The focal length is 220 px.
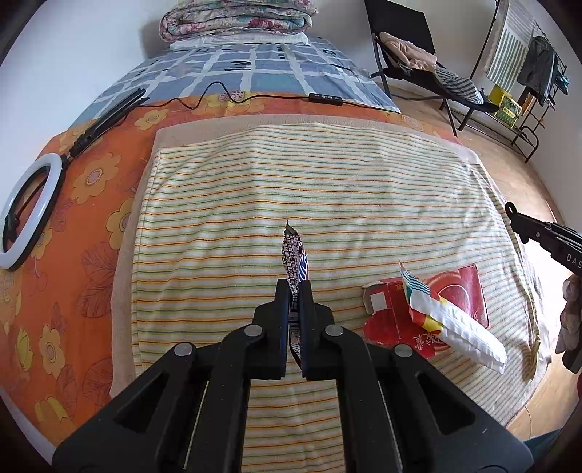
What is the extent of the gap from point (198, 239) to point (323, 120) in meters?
0.244

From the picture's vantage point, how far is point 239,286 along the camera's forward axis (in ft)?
0.568

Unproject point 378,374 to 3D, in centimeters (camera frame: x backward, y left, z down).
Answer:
(-6.3, -3.0, 5.1)

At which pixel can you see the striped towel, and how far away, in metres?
(226, 226), 0.200 metres

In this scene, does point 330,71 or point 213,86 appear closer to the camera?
point 213,86

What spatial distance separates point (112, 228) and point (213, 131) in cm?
18.2

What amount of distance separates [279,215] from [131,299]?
0.524 feet

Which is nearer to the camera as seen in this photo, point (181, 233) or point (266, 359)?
point (266, 359)

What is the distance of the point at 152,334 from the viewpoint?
0.463 feet

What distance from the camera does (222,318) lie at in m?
0.159

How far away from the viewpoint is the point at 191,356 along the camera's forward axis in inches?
2.40

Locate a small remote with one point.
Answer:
(326, 99)

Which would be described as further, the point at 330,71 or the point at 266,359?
the point at 330,71

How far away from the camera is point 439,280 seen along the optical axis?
17.6 cm

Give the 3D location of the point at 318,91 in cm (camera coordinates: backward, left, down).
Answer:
(-46.4, -6.4, -33.3)

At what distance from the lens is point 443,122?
1.225 meters

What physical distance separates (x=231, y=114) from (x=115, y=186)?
0.702 feet

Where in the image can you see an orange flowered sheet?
[73, 204]

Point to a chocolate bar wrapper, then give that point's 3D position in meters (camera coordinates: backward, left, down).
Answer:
[293, 257], at (-0.128, -0.001, 0.016)

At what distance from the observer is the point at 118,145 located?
10.83 inches

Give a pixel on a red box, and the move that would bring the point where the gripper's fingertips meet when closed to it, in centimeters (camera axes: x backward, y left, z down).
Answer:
(455, 291), offset (-4.1, -16.0, 2.6)

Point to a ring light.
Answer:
(26, 215)

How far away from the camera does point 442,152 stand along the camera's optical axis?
324 millimetres
